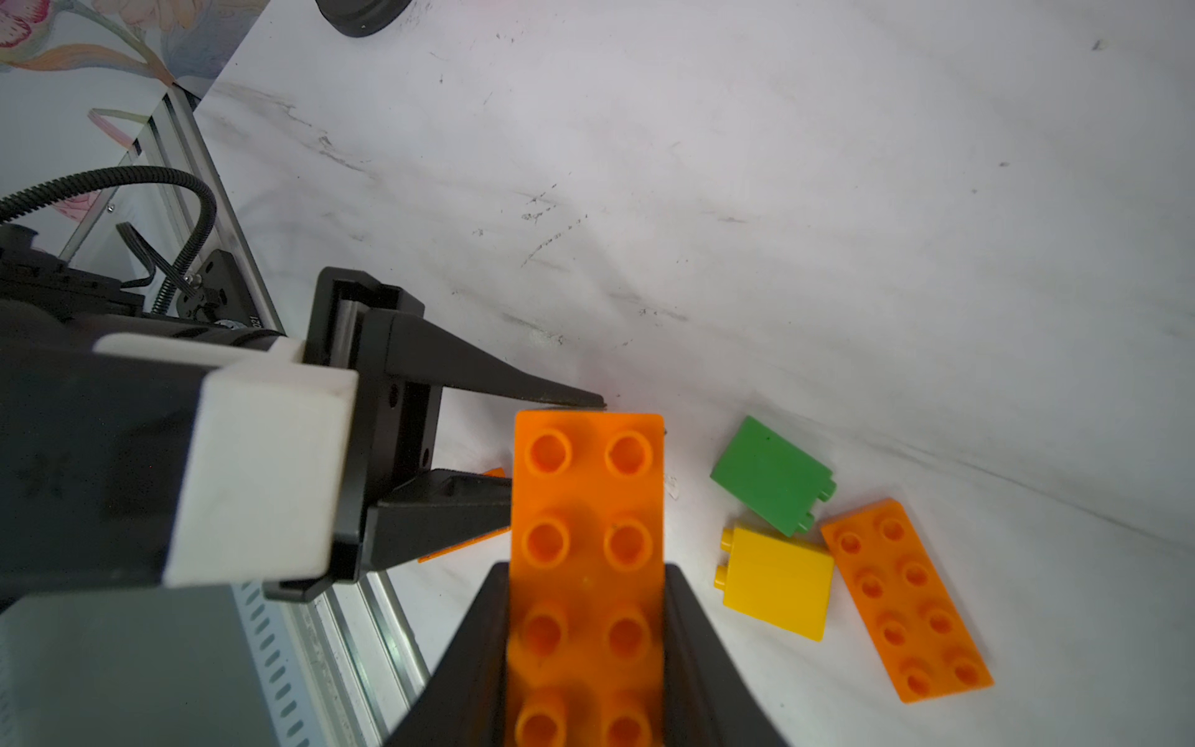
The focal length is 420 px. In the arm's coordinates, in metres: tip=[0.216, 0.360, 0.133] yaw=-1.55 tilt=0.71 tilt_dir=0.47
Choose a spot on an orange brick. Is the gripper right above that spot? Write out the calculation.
Orange brick: pixel (587, 509)
Where the gripper would land: (586, 596)
Error right in the picture ≈ 0.005 m
Error up in the picture ≈ 0.021 m
Picture right, in the arm's axes = (cos(yaw), sin(yaw)) = (cos(-1.55), sin(-1.55)) = (0.021, -1.000)
Picture up, in the arm's axes = (-sin(yaw), cos(yaw)) = (1.000, 0.021)
Move = error right × picture right + error up × picture up = 0.005 × (0.021, -1.000) + 0.021 × (1.000, 0.021) = (0.021, -0.005) m
Target = tip + move = (0.216, 0.360) + (0.021, -0.005) = (0.237, 0.355) m
Distance to move = √(0.021² + (-0.005)²) = 0.022 m
Lined up (within 0.02 m)? 0.022 ≥ 0.02, so no
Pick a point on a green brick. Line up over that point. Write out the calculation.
Green brick: pixel (765, 470)
Where the gripper would land: (586, 596)
Error right in the picture ≈ 0.043 m
Error up in the picture ≈ 0.021 m
Picture right, in the arm's axes = (cos(yaw), sin(yaw)) = (cos(-1.55), sin(-1.55)) = (0.021, -1.000)
Picture up, in the arm's axes = (-sin(yaw), cos(yaw)) = (1.000, 0.021)
Move = error right × picture right + error up × picture up = 0.043 × (0.021, -1.000) + 0.021 × (1.000, 0.021) = (0.022, -0.043) m
Target = tip + move = (0.216, 0.360) + (0.022, -0.043) = (0.238, 0.317) m
Distance to move = √(0.022² + (-0.043)²) = 0.048 m
Lined up before moving (within 0.02 m)? 0.048 ≥ 0.02, so no
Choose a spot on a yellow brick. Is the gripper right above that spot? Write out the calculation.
Yellow brick: pixel (773, 579)
Where the gripper would land: (586, 596)
Error right in the picture ≈ 0.045 m
Error up in the picture ≈ -0.020 m (as if seen from straight overhead; perspective puts the point's pixel above the landing spot)
Picture right, in the arm's axes = (cos(yaw), sin(yaw)) = (cos(-1.55), sin(-1.55)) = (0.021, -1.000)
Picture up, in the arm's axes = (-sin(yaw), cos(yaw)) = (1.000, 0.021)
Move = error right × picture right + error up × picture up = 0.045 × (0.021, -1.000) + (-0.020) × (1.000, 0.021) = (-0.019, -0.045) m
Target = tip + move = (0.216, 0.360) + (-0.019, -0.045) = (0.197, 0.315) m
Distance to move = √((-0.019)² + (-0.045)²) = 0.049 m
Lined up (within 0.02 m)? 0.049 ≥ 0.02, so no
